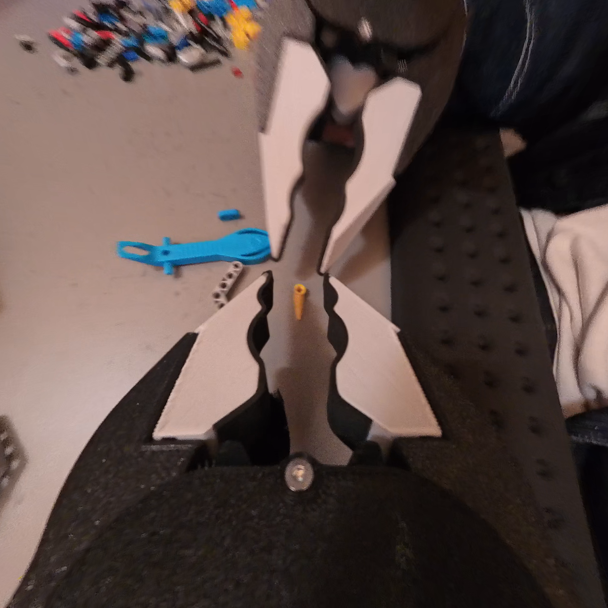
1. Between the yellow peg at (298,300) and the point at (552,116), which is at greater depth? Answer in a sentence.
As for the yellow peg at (298,300) and the point at (552,116), the farther away is the point at (552,116).
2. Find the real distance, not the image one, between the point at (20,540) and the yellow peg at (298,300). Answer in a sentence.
The real-world distance between the point at (20,540) and the yellow peg at (298,300) is approximately 18.1 cm.
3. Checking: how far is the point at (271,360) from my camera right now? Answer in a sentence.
The estimated depth of the point at (271,360) from the camera is 16.7 cm.
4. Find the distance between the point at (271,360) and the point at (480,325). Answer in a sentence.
Between the point at (271,360) and the point at (480,325), the distance is 13.3 cm.
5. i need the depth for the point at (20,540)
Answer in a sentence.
The z-distance from the camera to the point at (20,540) is 12.6 cm.
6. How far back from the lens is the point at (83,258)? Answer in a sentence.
The estimated depth of the point at (83,258) from the camera is 17.7 cm.
